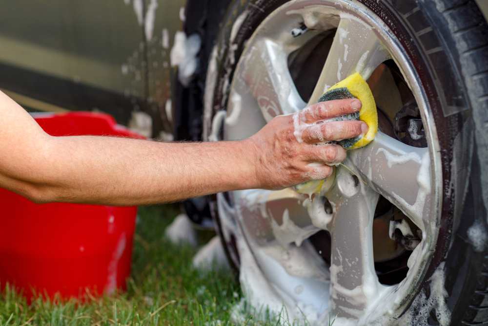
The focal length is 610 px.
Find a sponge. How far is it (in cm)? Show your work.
Pixel: (364, 115)
Opposite edges: (318, 191), (365, 81)
Apparent size = √((365 - 318)² + (191 - 81)²) = 120 px
True size ≈ 14.4 cm
Depth = focal length × true size / apparent size = 610 × 14.4 / 120 = 73.2 cm
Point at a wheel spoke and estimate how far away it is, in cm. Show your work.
Pixel: (353, 247)
Opposite edges: (353, 175), (353, 317)
Apparent size = 317 - 175 = 142 px
True size ≈ 18.1 cm
Depth = focal length × true size / apparent size = 610 × 18.1 / 142 = 77.8 cm
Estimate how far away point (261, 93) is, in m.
0.910
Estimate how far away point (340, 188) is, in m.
0.793
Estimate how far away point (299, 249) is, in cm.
94.0
